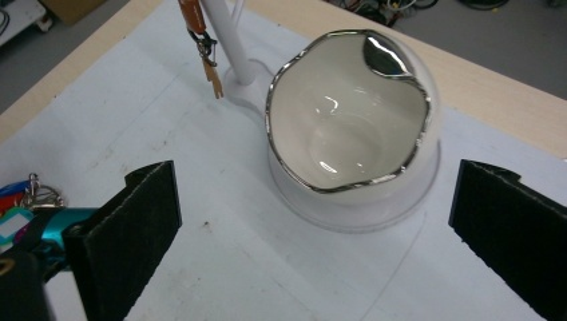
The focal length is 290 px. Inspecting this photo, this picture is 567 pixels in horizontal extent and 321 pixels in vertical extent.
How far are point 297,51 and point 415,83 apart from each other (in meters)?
0.205

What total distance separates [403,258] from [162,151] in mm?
277

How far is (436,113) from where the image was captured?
0.623 feet

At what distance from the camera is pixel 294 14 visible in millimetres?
410

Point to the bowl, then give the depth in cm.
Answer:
[348,137], 28.9 cm

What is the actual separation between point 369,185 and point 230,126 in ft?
0.636

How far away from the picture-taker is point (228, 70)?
35.2 centimetres

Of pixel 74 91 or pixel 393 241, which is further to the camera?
pixel 74 91

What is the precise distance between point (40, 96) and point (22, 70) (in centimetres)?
145.7

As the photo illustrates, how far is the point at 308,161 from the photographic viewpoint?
27.4 cm

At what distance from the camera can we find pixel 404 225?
261 millimetres

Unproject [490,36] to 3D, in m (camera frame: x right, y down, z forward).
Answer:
(0.772, -0.460, 1.076)

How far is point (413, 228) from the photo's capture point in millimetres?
259

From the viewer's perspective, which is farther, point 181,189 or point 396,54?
point 181,189

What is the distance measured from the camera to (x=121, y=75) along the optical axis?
40.1 centimetres

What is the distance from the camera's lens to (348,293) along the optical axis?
248 mm

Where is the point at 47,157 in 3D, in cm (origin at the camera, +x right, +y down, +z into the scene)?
(-30.0, -0.4, 36.7)

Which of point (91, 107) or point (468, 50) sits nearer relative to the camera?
point (91, 107)
